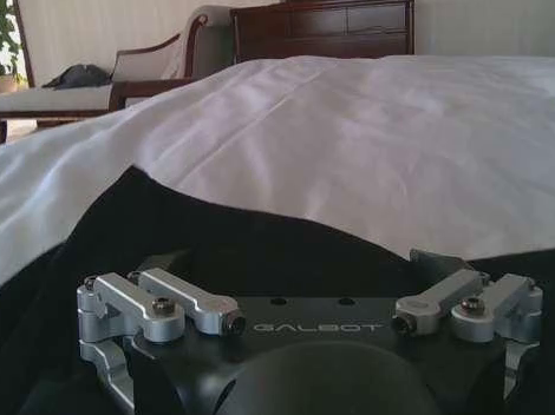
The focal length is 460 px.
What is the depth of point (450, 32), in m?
3.198
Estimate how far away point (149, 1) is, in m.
3.693
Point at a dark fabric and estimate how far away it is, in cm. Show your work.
Pixel: (80, 74)
Opposite edges: (55, 77), (108, 73)
Span in pixels = sqrt((108 - 55)^2 + (77 - 73)^2) = 53 px
Physical span ≈ 41.4 cm
Depth = focal length * physical span / span in pixels = 460 * 41.4 / 53 = 359.3 cm
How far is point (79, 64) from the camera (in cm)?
369.0
